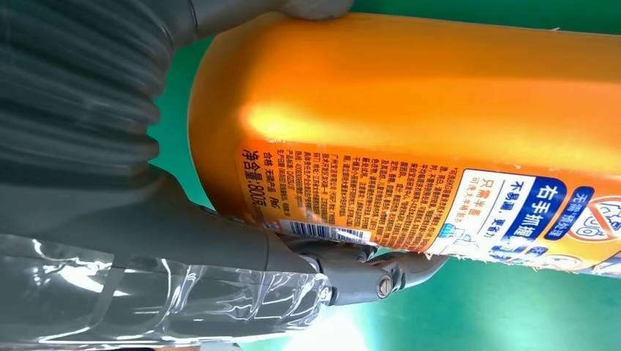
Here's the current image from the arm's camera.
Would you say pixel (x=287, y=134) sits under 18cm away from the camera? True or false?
true

